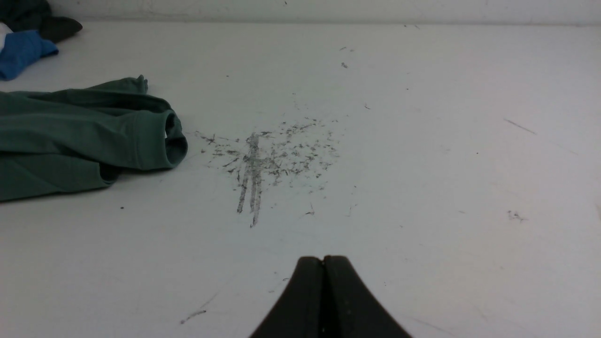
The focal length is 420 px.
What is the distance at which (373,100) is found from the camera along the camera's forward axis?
513mm

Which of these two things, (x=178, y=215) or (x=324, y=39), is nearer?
(x=178, y=215)

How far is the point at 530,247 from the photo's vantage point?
309 mm

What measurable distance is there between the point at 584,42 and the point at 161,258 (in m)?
0.672

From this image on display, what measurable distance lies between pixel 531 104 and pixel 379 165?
8.60 inches

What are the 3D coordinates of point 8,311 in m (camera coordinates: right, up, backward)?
(-0.199, -0.089, -0.281)

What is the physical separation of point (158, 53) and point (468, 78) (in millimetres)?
465

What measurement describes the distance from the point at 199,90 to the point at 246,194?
239mm

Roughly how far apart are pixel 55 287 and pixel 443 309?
0.859ft

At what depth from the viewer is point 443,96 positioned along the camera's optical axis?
515mm

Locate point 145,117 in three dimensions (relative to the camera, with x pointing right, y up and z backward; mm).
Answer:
(-146, 53, -381)

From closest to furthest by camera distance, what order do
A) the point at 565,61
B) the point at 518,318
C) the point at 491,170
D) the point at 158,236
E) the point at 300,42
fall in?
the point at 518,318 → the point at 158,236 → the point at 491,170 → the point at 565,61 → the point at 300,42

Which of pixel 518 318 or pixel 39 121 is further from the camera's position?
pixel 39 121

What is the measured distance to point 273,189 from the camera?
37.6 cm

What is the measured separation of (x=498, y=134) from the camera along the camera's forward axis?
1.435 feet

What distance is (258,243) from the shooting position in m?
0.322

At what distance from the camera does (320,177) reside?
1.274ft

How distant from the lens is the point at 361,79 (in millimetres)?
564

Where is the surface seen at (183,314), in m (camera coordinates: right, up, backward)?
(-0.080, -0.088, -0.273)

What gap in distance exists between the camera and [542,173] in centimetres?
38.0

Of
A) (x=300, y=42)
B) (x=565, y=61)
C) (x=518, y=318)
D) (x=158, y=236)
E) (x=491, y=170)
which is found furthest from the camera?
(x=300, y=42)

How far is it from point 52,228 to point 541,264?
37.1 centimetres

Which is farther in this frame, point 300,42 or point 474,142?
point 300,42
